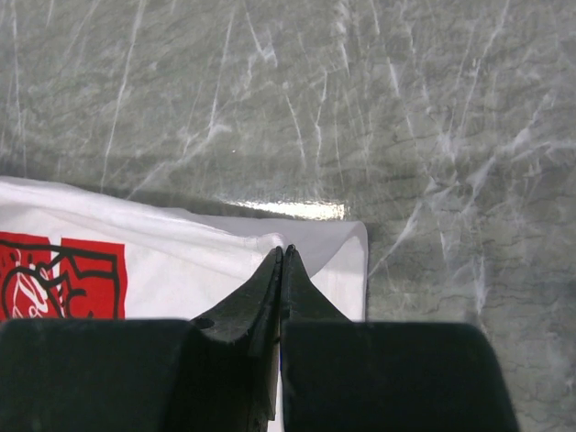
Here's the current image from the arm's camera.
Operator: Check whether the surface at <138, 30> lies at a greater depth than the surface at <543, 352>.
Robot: Yes.
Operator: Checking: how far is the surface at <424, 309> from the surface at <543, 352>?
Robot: 6 cm
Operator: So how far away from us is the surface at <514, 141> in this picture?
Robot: The depth is 19 cm.
